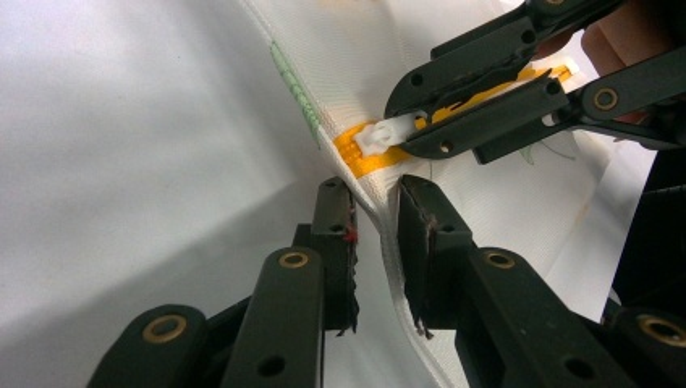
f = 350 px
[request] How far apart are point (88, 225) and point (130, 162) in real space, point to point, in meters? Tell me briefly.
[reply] The distance of point (88, 225) from point (130, 162) is about 0.019 m.
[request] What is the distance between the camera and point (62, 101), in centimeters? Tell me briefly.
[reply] Seen from the camera, point (62, 101) lies at a depth of 8.8 cm.
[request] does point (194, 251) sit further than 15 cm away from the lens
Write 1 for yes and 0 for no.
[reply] 0
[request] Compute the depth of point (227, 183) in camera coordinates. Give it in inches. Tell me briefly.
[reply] The estimated depth of point (227, 183) from the camera is 4.1 in.
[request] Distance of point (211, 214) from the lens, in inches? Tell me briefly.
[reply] Point (211, 214) is at a depth of 3.9 in.
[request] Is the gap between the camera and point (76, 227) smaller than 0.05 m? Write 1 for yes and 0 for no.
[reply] 0
